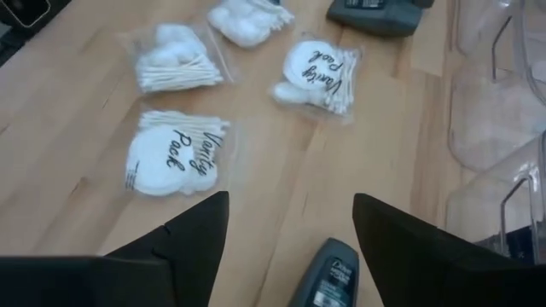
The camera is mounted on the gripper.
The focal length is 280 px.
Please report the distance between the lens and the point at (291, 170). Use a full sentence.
The point at (291, 170) is at a depth of 268 millimeters.
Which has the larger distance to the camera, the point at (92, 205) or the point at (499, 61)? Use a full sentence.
As for the point at (92, 205) and the point at (499, 61), the farther away is the point at (499, 61).
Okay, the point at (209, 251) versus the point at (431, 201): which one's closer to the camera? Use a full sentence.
The point at (209, 251) and the point at (431, 201) differ in depth, and the closer of them is the point at (209, 251).
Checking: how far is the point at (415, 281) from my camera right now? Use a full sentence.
Along the camera's viewing axis, the point at (415, 281) is 69 millimeters out.
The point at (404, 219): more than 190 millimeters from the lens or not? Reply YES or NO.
NO
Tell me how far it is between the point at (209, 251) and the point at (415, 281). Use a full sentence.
In the real scene, the point at (209, 251) and the point at (415, 281) are separated by 56 millimeters, point to point.
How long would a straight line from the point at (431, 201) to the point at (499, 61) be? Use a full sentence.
The straight-line distance between the point at (431, 201) and the point at (499, 61) is 243 millimeters.
